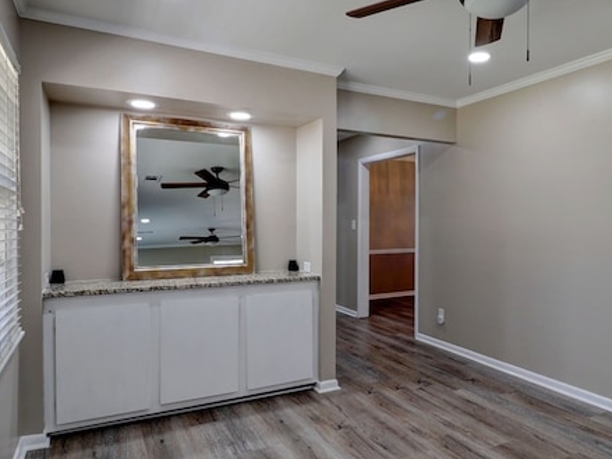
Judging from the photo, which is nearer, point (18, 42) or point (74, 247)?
point (18, 42)

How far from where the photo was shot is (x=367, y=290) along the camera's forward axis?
6247mm

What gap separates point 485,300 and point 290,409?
1985 millimetres

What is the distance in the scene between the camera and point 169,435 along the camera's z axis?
292 centimetres

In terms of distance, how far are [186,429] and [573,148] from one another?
3286 mm

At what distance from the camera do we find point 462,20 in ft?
8.82

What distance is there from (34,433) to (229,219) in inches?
70.7

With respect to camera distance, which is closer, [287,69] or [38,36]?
[38,36]

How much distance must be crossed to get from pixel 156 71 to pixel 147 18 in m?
0.32

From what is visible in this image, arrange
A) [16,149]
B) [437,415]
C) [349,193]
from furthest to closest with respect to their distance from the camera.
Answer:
[349,193] > [437,415] > [16,149]

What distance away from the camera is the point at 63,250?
327 centimetres

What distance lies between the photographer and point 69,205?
3.27 metres

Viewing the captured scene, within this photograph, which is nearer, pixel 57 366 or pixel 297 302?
pixel 57 366

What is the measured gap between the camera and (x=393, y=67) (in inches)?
139

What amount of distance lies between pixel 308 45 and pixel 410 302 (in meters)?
5.02

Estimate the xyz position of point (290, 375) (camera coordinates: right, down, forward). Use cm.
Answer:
(-11, 108, 349)

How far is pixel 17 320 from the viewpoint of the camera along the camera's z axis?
2551mm

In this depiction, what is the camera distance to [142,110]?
3411 mm

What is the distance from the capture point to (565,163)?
3.38 metres

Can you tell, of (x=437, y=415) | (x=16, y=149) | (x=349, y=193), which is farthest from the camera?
(x=349, y=193)

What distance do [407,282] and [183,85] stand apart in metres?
5.45

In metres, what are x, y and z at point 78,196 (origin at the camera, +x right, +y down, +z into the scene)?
(-1.47, -0.21, 3.29)

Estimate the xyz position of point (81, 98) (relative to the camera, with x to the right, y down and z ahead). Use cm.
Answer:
(-138, -81, 315)
